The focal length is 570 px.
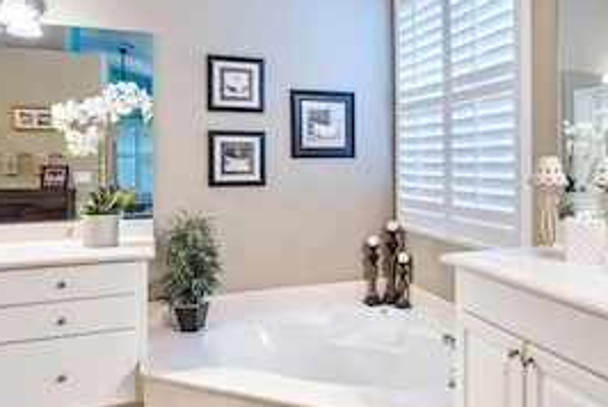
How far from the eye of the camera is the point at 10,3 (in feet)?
10.4

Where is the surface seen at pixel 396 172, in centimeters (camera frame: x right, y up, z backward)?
(65, 22, -381)

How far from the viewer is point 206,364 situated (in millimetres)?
2897

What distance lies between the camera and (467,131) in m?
2.93

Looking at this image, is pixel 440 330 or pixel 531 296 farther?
pixel 440 330

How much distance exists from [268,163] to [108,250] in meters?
1.06

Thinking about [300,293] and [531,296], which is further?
[300,293]

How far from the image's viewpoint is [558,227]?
2230 millimetres

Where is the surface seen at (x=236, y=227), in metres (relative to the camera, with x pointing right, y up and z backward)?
(-0.37, -0.13, -3.62)

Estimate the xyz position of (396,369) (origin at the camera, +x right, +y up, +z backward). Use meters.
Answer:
(0.53, -0.88, -3.16)

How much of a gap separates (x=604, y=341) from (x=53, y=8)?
3151mm

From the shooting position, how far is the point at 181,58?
11.3ft

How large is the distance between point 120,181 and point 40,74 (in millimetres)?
698

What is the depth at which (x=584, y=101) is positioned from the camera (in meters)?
2.11

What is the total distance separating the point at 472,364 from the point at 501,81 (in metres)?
1.36

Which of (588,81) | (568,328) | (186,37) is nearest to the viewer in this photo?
(568,328)

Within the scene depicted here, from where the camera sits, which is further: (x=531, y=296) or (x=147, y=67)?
(x=147, y=67)

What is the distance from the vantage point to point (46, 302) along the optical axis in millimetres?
2863

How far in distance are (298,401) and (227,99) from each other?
6.09 feet

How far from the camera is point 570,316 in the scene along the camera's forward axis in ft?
4.87

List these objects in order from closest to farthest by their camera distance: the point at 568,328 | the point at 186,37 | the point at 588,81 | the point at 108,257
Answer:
the point at 568,328 → the point at 588,81 → the point at 108,257 → the point at 186,37

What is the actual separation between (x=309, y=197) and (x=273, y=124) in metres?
0.52

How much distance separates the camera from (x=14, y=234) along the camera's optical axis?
3.31 meters
